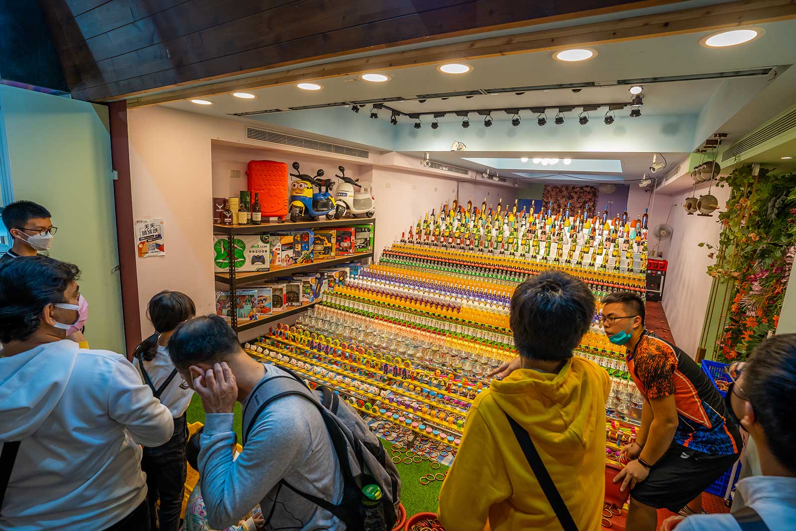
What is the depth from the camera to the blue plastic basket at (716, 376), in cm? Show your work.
Opposite edges: (701, 361), (726, 394)
Real size across the line of sight ~ 33.3 cm
Size in pixels = sqrt((726 - 701)**2 + (394 - 361)**2) = 41 px
Focal length ~ 380 px
Depth = focal length * real size / size in pixels = 380 * 33.3 / 41 = 308.6 cm
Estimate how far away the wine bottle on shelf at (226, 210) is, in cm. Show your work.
Opposite edges: (227, 199), (227, 225)
Real size across the line of sight ~ 30.2 cm
Size in pixels = 225 - 199 = 26 px
Depth = focal length * real size / size in pixels = 380 * 30.2 / 26 = 441.4 cm
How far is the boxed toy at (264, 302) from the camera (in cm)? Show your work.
Opposite edges: (264, 286), (264, 315)
Real size across the line of sight ~ 36.3 cm
Size in pixels = 315 - 286 = 29 px
Depth = focal length * real size / size in pixels = 380 * 36.3 / 29 = 475.7 cm
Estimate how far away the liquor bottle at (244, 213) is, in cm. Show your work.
Opposite edges: (243, 199), (243, 225)
Real size across the line of sight ~ 30.0 cm
Size in pixels = 225 - 199 = 26 px
Depth = focal length * real size / size in pixels = 380 * 30.0 / 26 = 438.5 cm
